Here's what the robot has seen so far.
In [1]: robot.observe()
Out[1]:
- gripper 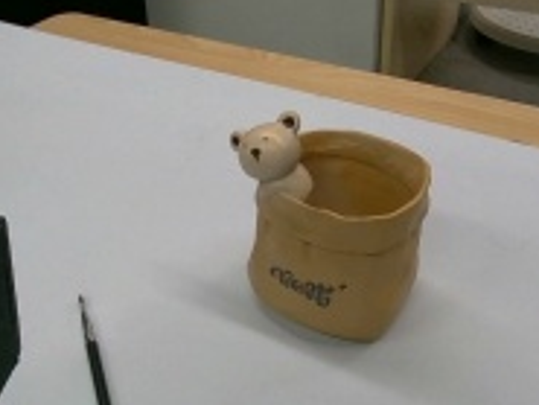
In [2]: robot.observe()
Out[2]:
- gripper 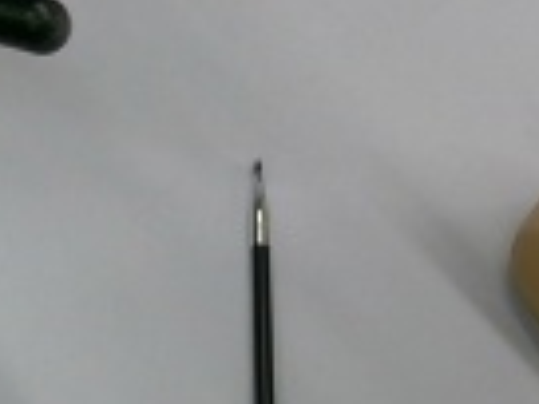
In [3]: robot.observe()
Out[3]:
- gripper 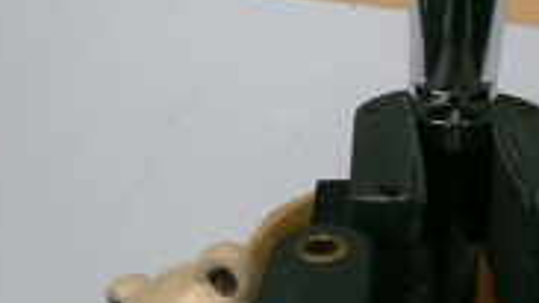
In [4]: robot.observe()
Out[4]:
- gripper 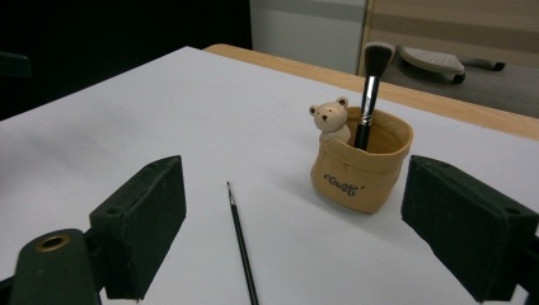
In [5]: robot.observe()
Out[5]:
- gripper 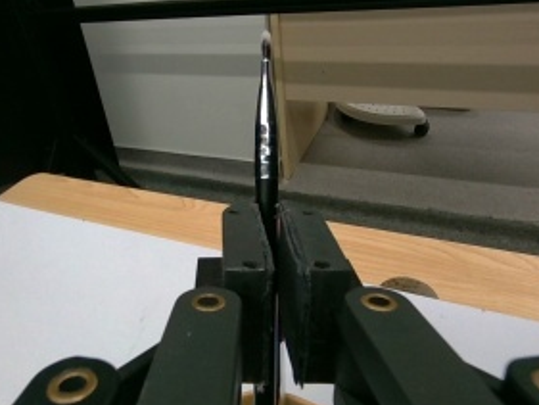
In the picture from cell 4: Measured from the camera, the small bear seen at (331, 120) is 224 mm away.
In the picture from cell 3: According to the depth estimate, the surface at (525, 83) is 255 mm from the camera.
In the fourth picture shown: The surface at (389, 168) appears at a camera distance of 226 mm.
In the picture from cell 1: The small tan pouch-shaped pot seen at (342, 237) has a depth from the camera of 267 mm.
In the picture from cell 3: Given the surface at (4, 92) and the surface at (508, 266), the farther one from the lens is the surface at (4, 92).
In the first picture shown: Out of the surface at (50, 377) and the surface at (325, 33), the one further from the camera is the surface at (325, 33).
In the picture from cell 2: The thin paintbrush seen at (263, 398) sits 248 mm from the camera.
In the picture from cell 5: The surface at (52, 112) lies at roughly 1357 mm from the camera.
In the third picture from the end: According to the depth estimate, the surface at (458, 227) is 93 mm from the camera.
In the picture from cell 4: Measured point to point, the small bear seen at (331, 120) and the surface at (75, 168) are 319 mm apart.
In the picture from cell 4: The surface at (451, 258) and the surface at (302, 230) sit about 184 mm from each other.
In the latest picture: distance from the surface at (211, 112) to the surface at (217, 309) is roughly 1525 mm
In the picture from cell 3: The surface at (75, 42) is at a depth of 370 mm.
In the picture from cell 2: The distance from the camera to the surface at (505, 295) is 294 mm.
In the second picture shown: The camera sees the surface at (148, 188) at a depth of 288 mm.
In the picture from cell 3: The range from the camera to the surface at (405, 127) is 91 mm.
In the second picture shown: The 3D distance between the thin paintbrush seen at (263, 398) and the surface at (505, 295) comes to 97 mm.
